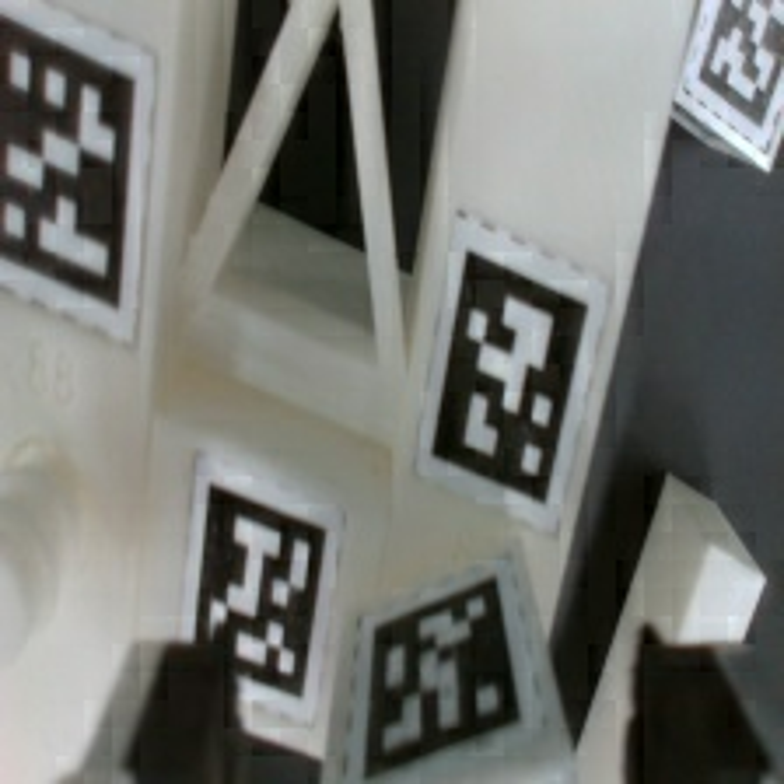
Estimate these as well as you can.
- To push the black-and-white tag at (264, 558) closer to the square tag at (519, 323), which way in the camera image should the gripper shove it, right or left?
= right
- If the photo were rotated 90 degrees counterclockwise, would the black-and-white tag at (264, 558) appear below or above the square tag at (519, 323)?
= below
